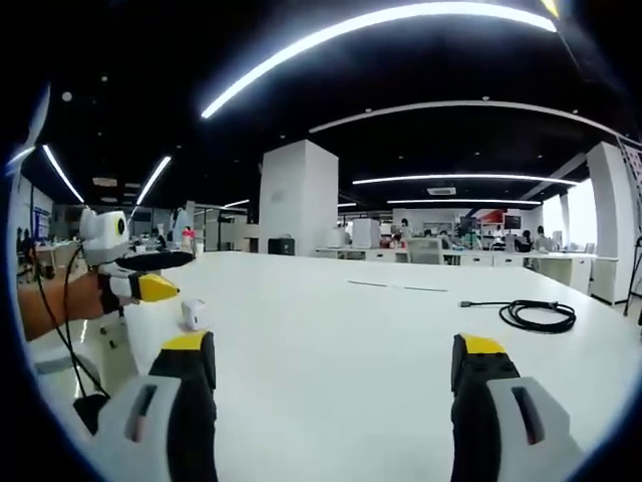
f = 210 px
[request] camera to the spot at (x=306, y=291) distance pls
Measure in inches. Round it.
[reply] 21 inches
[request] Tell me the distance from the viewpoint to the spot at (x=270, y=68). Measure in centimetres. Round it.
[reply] 150 centimetres
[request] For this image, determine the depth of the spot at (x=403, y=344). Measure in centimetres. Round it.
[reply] 24 centimetres
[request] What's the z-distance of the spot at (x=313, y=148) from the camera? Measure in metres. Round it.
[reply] 3.48 metres
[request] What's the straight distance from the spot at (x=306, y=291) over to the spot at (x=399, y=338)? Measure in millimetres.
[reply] 308 millimetres
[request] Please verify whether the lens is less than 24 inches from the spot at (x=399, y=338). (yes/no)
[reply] yes
